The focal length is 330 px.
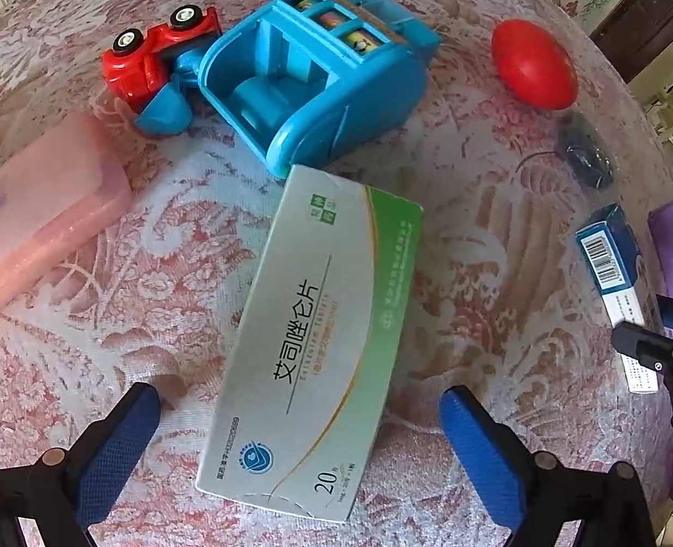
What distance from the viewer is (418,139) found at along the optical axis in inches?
4.94

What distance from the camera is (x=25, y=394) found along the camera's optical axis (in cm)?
7.1

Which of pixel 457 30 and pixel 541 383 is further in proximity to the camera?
pixel 457 30

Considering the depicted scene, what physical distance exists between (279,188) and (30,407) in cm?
11.7

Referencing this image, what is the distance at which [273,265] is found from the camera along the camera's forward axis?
0.081 metres

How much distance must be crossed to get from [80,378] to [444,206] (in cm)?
13.9

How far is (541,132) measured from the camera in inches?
5.96

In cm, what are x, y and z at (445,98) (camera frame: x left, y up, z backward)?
(-5.4, 8.3, -13.8)

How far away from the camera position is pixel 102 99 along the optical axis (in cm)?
10.3

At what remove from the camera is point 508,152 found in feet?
0.452

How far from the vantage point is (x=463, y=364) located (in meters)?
0.105

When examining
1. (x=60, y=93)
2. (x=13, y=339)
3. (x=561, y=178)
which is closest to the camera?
(x=13, y=339)

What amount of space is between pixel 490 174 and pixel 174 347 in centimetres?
13.8

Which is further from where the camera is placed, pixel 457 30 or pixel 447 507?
pixel 457 30

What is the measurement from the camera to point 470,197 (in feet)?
0.405

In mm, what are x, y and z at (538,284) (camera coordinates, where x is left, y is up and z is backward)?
(-85, -4, -122)

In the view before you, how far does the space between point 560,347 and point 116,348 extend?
0.546ft
